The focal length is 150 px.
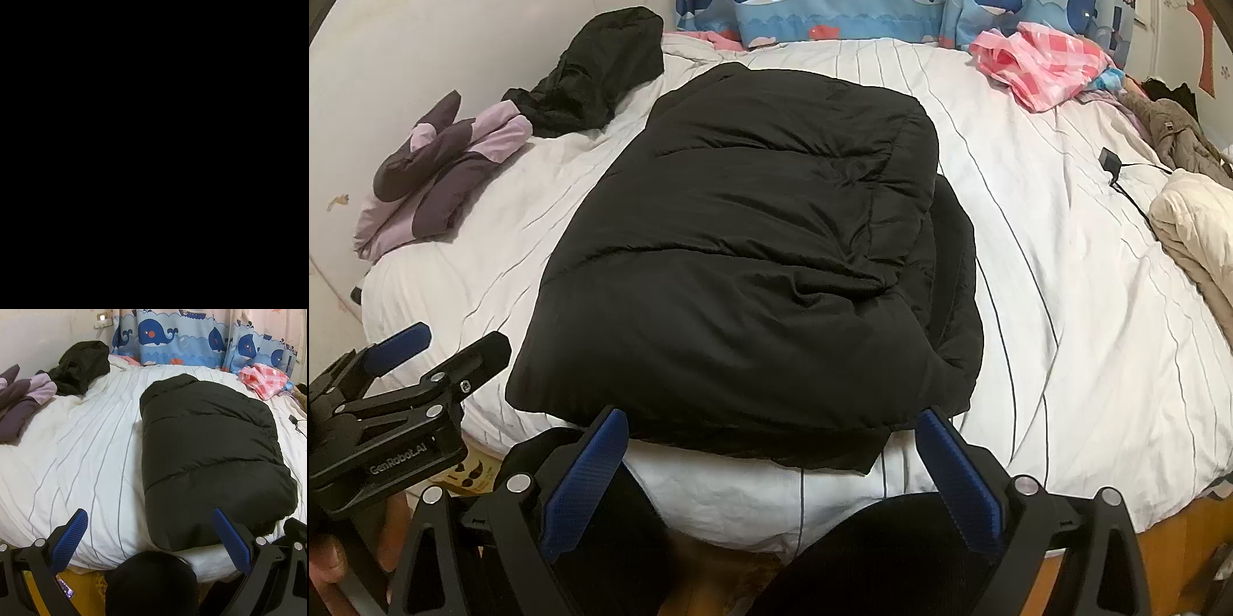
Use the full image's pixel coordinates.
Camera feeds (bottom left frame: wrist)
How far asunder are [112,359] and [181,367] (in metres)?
0.500

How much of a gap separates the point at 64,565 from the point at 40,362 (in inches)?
46.62

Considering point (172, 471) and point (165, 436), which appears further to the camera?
point (165, 436)

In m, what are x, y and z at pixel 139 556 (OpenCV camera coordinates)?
(-0.020, 0.139, 0.196)

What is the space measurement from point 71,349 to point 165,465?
105.1 centimetres

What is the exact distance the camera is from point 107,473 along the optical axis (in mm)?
295

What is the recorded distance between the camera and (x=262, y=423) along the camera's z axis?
222 mm

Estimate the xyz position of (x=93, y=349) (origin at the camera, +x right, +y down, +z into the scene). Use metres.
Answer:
(-0.351, -0.677, 0.676)

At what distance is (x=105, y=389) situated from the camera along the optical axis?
747mm

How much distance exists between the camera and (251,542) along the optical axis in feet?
0.202

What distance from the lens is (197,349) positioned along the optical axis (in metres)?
0.889

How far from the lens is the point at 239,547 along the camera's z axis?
0.064 metres

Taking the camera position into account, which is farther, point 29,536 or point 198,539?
point 29,536

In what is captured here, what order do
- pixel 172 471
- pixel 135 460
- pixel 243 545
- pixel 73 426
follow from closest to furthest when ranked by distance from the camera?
1. pixel 243 545
2. pixel 172 471
3. pixel 135 460
4. pixel 73 426

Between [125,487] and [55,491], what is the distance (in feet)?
0.477

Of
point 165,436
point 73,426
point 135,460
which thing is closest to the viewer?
point 165,436

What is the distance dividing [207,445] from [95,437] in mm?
305

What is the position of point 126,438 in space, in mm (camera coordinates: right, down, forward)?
(-69, -62, 389)

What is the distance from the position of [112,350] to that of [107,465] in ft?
3.671

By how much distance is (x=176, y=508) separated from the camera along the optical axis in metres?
0.154

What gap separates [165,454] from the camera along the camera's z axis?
20.0 cm

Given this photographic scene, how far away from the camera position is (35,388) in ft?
1.164

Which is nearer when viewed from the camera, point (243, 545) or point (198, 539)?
point (243, 545)
